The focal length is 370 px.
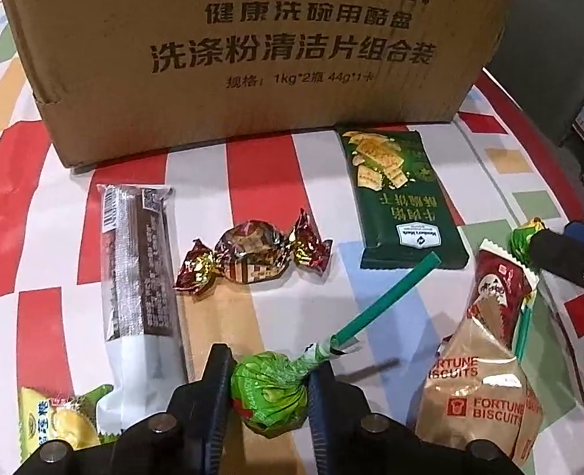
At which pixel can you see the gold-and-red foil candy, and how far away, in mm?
[254, 254], 126 mm

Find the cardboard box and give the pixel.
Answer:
(260,8)

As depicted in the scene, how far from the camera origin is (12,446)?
8.8cm

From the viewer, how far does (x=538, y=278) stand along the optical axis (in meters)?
0.146

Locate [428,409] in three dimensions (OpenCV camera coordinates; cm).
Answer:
(4.3, 5.2, 9.8)

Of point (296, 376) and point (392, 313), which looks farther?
point (392, 313)

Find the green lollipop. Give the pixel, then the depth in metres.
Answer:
(269,396), 0.098 metres

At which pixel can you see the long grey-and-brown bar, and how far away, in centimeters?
(139, 275), 11.9 centimeters

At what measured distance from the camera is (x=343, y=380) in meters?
0.126

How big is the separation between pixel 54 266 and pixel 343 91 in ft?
0.510

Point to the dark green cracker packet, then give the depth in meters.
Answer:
(403,198), 0.161 meters

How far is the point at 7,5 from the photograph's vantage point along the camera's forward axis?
0.076m

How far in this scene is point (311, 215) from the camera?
0.162 meters

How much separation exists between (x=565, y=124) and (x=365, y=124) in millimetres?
512

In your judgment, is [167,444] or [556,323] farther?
[556,323]

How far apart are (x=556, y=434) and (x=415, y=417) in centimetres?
8.4

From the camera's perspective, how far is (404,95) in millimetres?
182

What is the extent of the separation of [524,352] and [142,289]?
0.168 metres

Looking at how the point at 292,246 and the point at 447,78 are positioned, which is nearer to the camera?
the point at 292,246

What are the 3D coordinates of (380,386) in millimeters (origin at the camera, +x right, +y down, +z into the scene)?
(34, 55, 126)

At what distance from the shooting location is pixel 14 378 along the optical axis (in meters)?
0.102

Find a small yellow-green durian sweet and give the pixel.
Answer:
[59,417]

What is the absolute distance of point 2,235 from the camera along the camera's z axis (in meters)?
0.132
